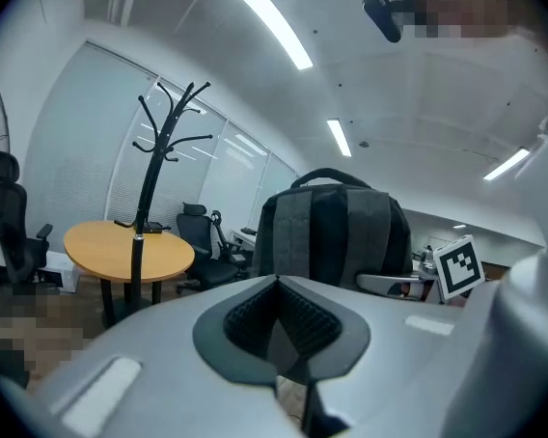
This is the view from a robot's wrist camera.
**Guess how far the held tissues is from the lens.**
Not in the image

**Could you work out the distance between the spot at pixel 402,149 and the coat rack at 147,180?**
4.44 meters

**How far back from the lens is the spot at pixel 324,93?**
1.97 meters

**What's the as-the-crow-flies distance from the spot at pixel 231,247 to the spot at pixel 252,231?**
0.73 meters

